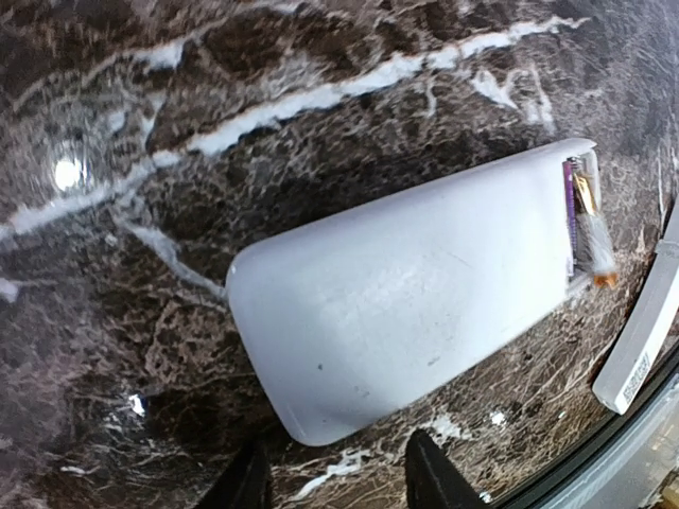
How much more distant than the spot at column 299, row 404 is the spot at column 302, row 451?
[1] 2.7 centimeters [2] 0.7 centimeters [3] 1.3 centimeters
Answer: [1] 2.7 centimeters
Taking 6 centimeters as the threshold, is the spot at column 614, row 252 beyond it from the camera?
[1] Yes [2] No
Answer: [1] Yes
Please give distance of the spot at column 562, row 246 from the spot at column 638, row 335.
[1] 2.5 centimeters [2] 5.6 centimeters [3] 27.0 centimeters [4] 12.3 centimeters
Answer: [4] 12.3 centimeters
